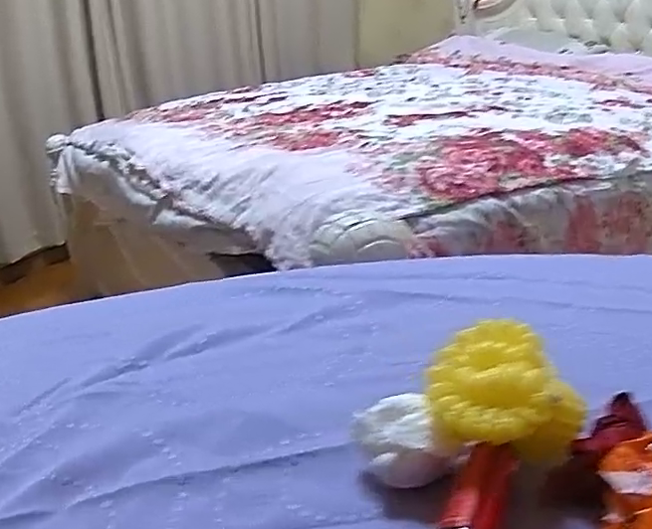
Question: camera-to-point 126,156 minus camera-to-point 617,280? Answer in a sentence.
Answer: The depth gap between point 617,280 and the farther point 126,156 is 0.738m.

Question: As seen in the photo, which lies farther from the camera: point 16,154 or point 358,12? Answer in a sentence.
Answer: Of point 16,154 and point 358,12, the more remote from the camera is point 358,12.

Question: how far away is point 312,349 from point 358,12
Answer in a sentence.
Answer: Going straight from point 358,12 to point 312,349 covers 3.246m.

